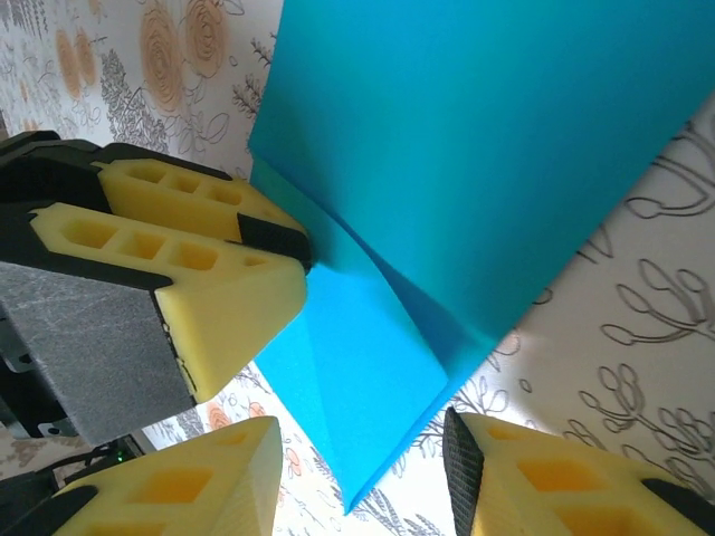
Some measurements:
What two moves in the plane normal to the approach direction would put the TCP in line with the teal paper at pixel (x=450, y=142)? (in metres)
right 0.018 m and up 0.057 m

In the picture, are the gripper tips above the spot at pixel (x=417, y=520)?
yes

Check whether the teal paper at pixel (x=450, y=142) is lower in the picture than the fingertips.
no

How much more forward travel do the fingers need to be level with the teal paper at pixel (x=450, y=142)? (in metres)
0.025 m

